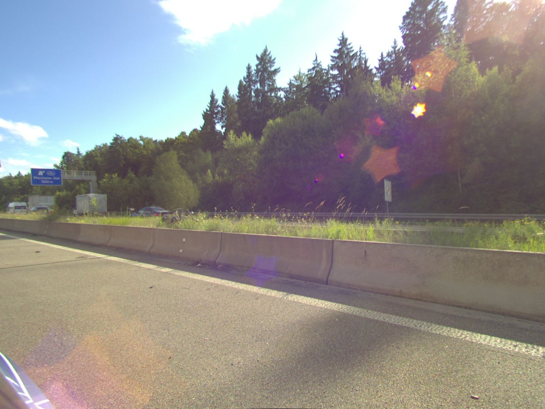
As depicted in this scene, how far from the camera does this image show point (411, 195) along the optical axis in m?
29.0

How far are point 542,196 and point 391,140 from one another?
10692 millimetres

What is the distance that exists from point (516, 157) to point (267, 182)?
70.3ft

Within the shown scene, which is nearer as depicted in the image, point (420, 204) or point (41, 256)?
point (41, 256)

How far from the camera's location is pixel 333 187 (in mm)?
31263

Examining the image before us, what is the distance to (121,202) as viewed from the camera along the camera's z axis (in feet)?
207

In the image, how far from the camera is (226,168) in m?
41.2

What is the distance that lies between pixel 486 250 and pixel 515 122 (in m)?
21.7

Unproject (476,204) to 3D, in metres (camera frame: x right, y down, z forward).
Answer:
(14.44, -0.01, 23.59)

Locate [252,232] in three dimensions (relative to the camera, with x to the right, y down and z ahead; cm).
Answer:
(-51, 71, 878)

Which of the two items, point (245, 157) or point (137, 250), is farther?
point (245, 157)

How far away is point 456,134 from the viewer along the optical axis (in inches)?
919

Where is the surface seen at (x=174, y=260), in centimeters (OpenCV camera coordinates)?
(-282, 157, 996)

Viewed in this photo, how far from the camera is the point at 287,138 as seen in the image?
112 ft

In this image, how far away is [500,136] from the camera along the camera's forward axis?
71.9 ft

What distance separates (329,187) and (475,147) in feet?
41.9

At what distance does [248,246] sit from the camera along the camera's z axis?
8.26m

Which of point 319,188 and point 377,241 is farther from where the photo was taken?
point 319,188

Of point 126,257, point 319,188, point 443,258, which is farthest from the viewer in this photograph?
point 319,188

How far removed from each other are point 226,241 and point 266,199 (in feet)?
105

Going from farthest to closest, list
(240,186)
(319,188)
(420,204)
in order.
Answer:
(240,186)
(319,188)
(420,204)

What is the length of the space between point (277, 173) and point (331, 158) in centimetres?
613

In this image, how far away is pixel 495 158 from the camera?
2241 cm
